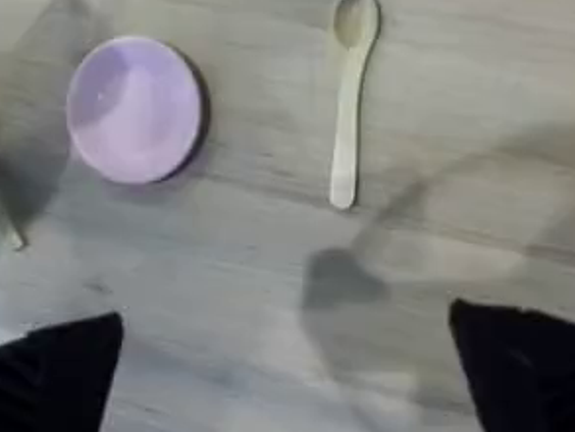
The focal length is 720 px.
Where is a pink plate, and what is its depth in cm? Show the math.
Position in the image: (134, 99)
Endpoints: (135, 38), (135, 183)
Apparent span = 183 − 38 = 145 px
Physical span ≈ 7.8 cm
Distance from the camera = focal length × physical span / apparent span = 720 × 7.8 / 145 = 38.7 cm
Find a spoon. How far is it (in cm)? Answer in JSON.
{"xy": [356, 20], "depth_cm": 36.4}
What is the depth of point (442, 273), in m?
0.369
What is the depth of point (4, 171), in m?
0.427
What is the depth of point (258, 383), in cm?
40.1
